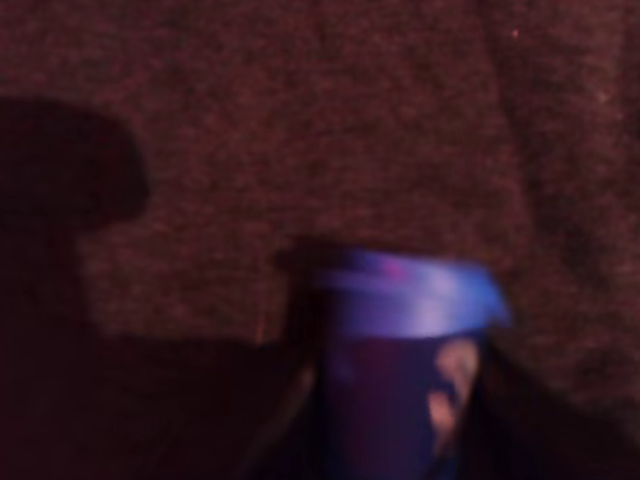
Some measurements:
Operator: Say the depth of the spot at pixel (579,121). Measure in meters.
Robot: 0.134 m
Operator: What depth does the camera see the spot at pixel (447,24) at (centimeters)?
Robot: 14.1 cm
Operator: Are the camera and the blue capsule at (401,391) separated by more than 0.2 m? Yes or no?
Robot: no
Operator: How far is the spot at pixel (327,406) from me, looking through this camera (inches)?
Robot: 4.4 in
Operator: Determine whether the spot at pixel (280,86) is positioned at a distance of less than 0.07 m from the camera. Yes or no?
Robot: no
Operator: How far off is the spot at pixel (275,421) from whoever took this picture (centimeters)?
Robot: 9.6 cm
